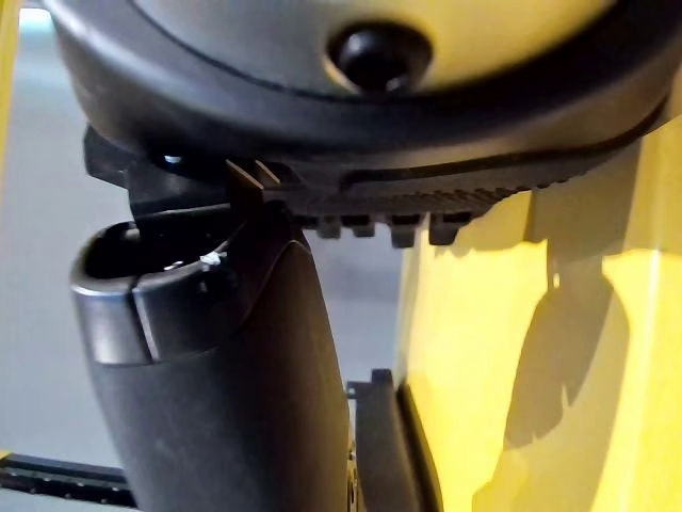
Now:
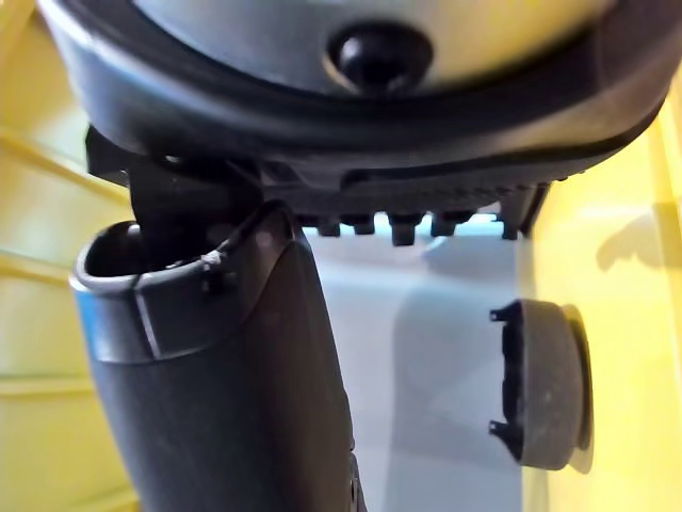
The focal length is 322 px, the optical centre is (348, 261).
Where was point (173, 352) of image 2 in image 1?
on the gripper
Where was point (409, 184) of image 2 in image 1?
on the gripper
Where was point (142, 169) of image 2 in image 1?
on the gripper
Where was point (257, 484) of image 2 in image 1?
on the gripper
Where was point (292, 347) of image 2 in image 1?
on the gripper
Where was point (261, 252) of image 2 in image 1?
on the gripper
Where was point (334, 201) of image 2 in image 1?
on the gripper
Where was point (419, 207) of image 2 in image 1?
on the gripper
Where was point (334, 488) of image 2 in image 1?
on the gripper
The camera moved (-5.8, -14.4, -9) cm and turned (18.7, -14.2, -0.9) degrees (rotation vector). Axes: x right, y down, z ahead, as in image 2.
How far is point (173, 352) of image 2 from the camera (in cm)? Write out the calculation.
Same point in image 1: it moves with the camera, so can't triangulate
Depth ≈ 4.8 cm
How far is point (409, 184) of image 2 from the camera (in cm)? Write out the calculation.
Same point in image 1: it moves with the camera, so can't triangulate
Depth ≈ 7.9 cm
